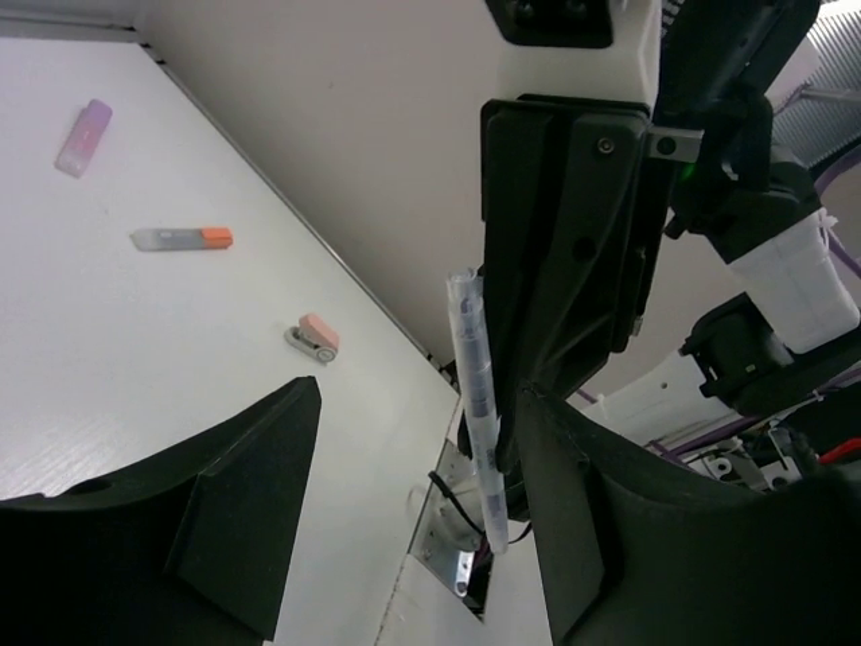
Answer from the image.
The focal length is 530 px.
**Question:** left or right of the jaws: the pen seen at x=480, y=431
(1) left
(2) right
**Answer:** (2)

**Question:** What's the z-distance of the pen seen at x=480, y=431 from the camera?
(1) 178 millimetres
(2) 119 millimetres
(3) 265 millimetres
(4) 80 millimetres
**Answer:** (1)

